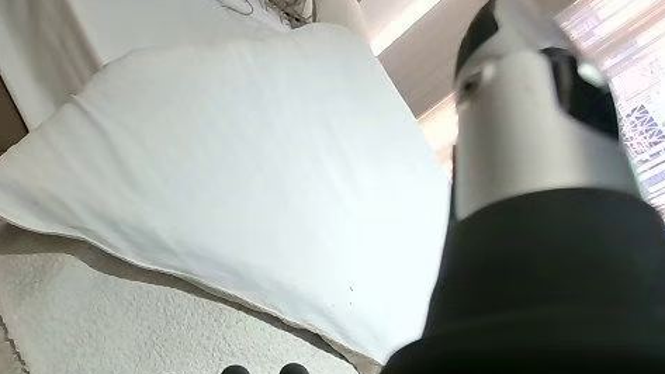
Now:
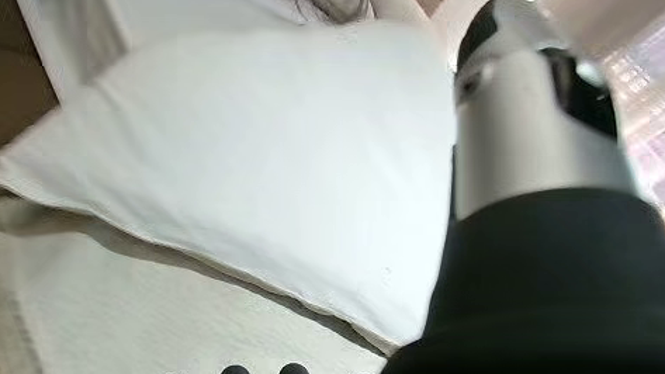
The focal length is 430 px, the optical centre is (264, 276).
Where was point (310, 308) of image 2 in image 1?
[287, 323]
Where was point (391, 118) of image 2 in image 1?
[340, 129]
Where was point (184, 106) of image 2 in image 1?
[165, 128]
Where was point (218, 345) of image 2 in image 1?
[206, 358]
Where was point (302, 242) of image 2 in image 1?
[278, 262]
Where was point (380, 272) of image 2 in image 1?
[341, 285]
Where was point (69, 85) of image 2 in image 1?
[19, 77]
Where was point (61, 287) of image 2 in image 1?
[52, 309]
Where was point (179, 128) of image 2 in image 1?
[162, 152]
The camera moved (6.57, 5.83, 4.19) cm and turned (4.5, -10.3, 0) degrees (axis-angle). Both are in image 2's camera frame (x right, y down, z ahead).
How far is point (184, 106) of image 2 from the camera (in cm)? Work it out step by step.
In image 1: (165, 128)
Lens distortion: small
Without the rotation = (165, 128) rotated by (-4.5, 10.3, 0) degrees = (245, 168)
Disparity in y = 168 - 106 = 62 px
Pixels from centre = 168 - 276 = -108 px
Depth = (focal length × move down - pixels from centre × move ahead) / disparity = (430 × 5.83 - (-108) × 4.19) / 62 = (2506.9 - (-452.52)) / 62 = 2959.42 / 62 = 47.7 cm
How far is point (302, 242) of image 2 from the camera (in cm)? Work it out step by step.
In image 1: (278, 262)
Lens distortion: small
Without the rotation = (278, 262) rotated by (-4.5, 10.3, 0) degrees = (357, 296)
Disparity in x = 357 - 302 = 55 px
Pixels from centre = 357 - 264 = 93 px
Depth = (focal length × move right - pixels from centre × move ahead) / disparity = (430 × 6.57 - 93 × 4.19) / 55 = (2825.1 - 389.67) / 55 = 2435.43 / 55 = 44.3 cm
